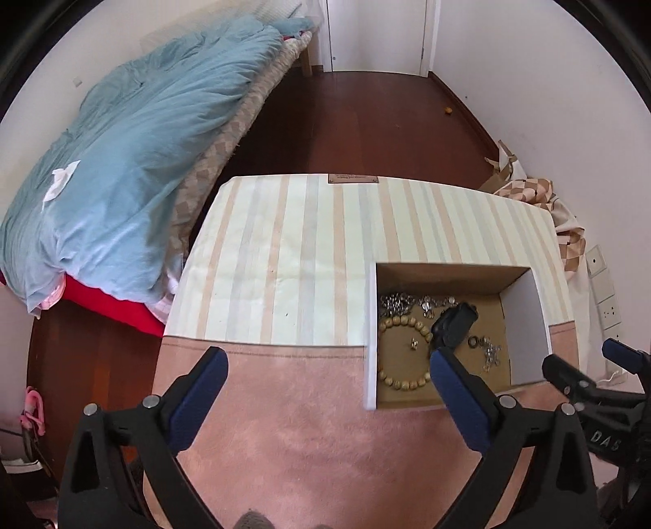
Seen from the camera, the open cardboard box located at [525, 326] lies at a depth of 7.9 inches.
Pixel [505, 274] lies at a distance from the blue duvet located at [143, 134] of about 20.4 inches.
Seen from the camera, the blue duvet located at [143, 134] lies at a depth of 10.2 inches.
